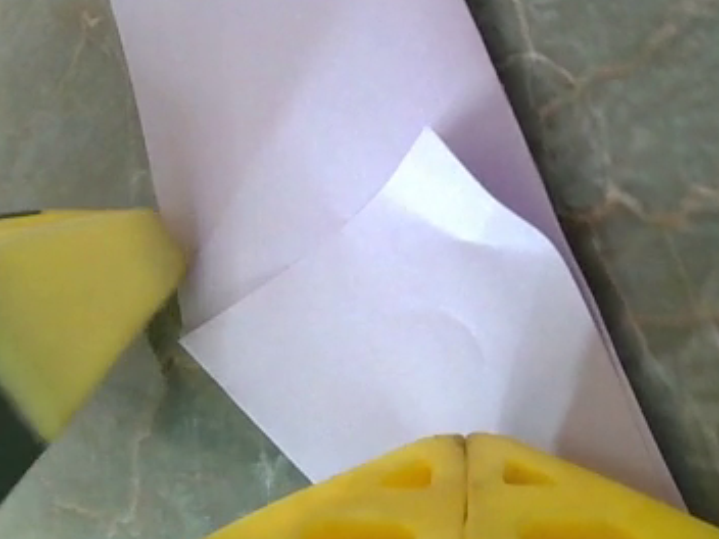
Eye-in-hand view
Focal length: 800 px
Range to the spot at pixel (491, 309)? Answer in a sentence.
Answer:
The spot at pixel (491, 309) sits about 0.10 m away.
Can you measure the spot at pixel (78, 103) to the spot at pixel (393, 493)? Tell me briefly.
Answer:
Around 0.17 m.
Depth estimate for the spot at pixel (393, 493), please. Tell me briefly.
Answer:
Close to 0.08 m.
